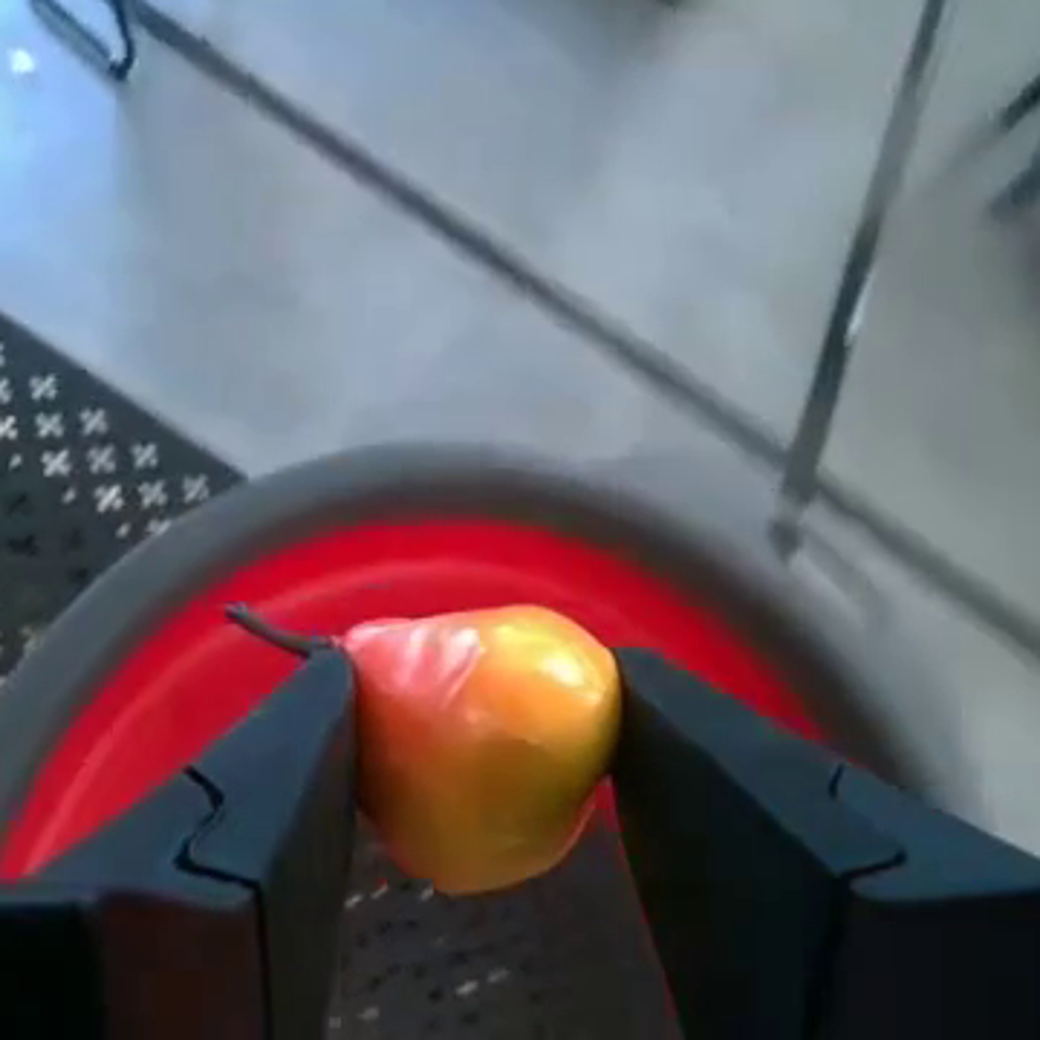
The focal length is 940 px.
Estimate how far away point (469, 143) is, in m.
1.999
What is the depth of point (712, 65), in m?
2.562
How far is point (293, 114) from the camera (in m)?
1.851
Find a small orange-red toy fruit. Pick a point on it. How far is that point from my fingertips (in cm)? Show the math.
Where the fingertips would meet: pixel (497, 680), depth: about 10.9 cm
Small orange-red toy fruit: pixel (478, 735), depth: about 8.9 cm
Forward = object depth - fingertip depth = 8.9 - 10.9 = -2.0 cm
Right of the fingertips: about -0.4 cm
Down from the fingertips: about 0.2 cm
Distance = sqrt(forward^2 + right^2 + down^2) = sqrt((-2.0)^2 + (-0.4)^2 + 0.2^2) = 2.0 cm
